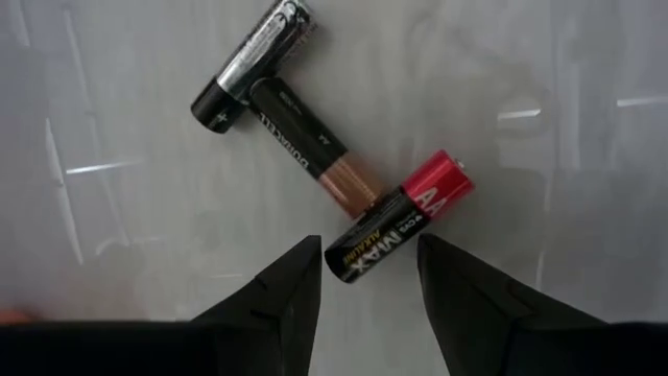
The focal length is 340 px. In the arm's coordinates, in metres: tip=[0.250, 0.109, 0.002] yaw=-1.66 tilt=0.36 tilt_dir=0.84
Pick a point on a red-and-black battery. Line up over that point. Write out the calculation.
Red-and-black battery: pixel (399, 218)
Going straight down, the gripper lands at: (367, 250)
Gap right in the image ~ 0.011 m
Gap up in the image ~ 0.013 m
Image right, in the arm's axes = (cos(yaw), sin(yaw)) = (cos(-1.66), sin(-1.66)) = (-0.089, -0.996)
Image up, in the arm's axes = (-sin(yaw), cos(yaw)) = (0.996, -0.089)
Move = gap right * image right + gap up * image up = 0.011 * (-0.089, -0.996) + 0.013 * (0.996, -0.089) = (0.012, -0.012) m
New position = tip + move = (0.250, 0.109) + (0.012, -0.012) = (0.262, 0.097) m
Length of the move = sqrt(0.012**2 + (-0.012)**2) = 0.017 m
Lined up before moving (within 0.02 m)? 0.017 < 0.02, so yes
